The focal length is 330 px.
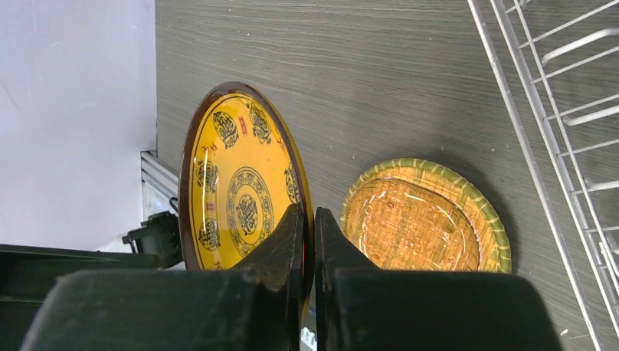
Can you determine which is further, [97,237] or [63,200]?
[97,237]

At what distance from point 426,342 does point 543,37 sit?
30.6cm

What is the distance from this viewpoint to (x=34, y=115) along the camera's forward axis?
612 millimetres

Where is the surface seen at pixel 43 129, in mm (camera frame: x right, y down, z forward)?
(-502, -87, 630)

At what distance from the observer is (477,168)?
0.295 m

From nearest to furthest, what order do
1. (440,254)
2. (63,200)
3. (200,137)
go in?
1. (200,137)
2. (440,254)
3. (63,200)

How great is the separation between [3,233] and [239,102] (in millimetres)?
738

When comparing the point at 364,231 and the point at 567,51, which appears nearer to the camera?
the point at 567,51

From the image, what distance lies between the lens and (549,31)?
0.242m

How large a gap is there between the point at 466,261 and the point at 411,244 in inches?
2.27

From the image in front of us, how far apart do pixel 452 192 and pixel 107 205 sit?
767 mm

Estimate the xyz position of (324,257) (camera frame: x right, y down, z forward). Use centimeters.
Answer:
(0.4, 2.1, 8.6)

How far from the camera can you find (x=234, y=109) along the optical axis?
185 millimetres

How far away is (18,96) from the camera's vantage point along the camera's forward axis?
0.587 metres

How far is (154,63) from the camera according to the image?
69.6 centimetres

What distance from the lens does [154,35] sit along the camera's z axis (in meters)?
0.657

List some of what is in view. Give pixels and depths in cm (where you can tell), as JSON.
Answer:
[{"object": "table", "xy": [373, 67], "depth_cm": 34.7}, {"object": "white wire dish rack", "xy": [572, 128]}]

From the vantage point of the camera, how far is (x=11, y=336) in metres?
0.157
